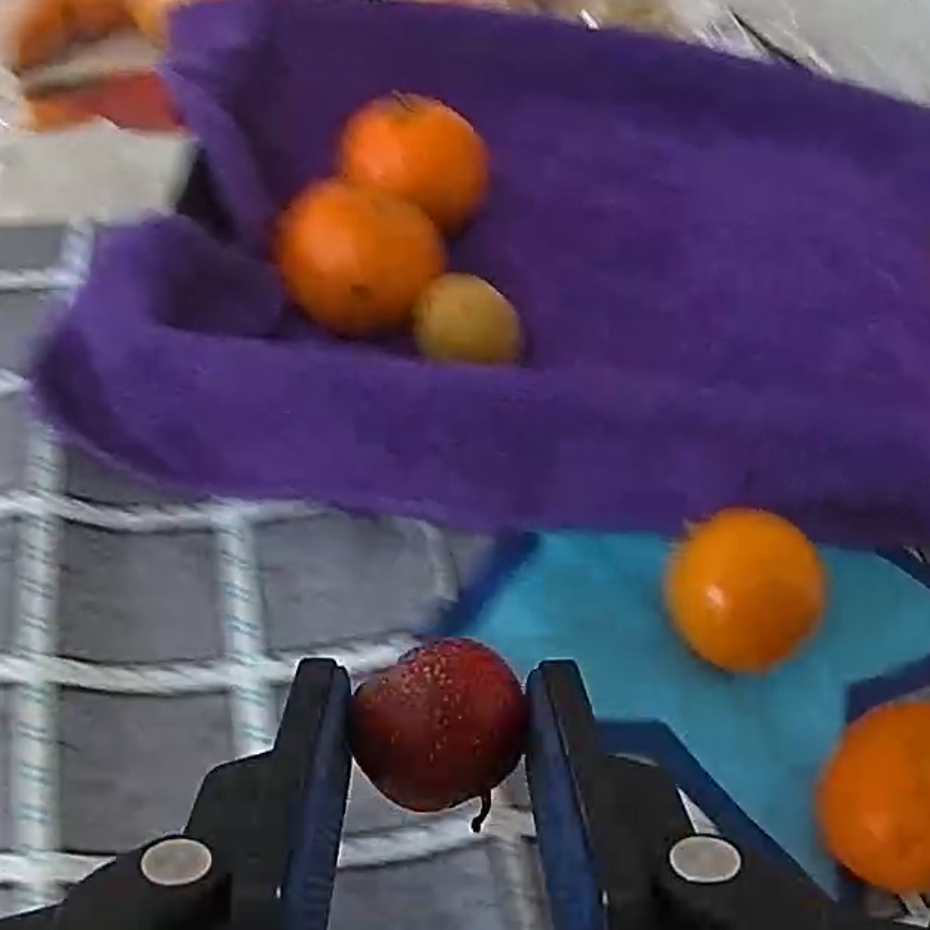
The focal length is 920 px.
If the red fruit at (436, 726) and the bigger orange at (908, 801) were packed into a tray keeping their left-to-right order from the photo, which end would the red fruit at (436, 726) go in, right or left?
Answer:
left
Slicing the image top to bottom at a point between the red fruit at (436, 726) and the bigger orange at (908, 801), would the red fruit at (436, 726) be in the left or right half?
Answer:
left
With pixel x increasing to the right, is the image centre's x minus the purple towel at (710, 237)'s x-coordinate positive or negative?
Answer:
negative
